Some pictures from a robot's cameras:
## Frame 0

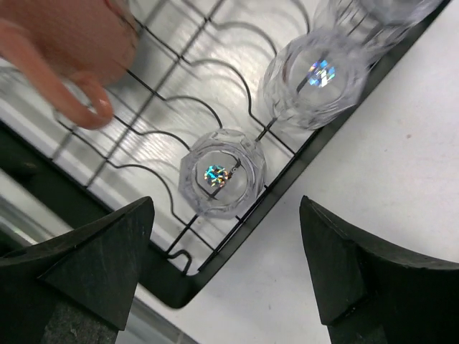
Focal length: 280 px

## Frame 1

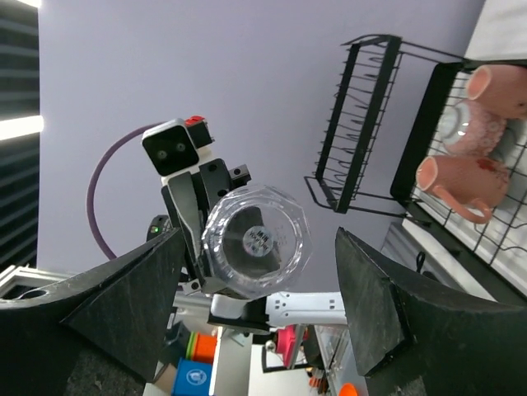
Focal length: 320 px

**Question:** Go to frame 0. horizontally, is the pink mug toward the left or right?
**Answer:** left

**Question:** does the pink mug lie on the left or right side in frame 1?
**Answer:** right

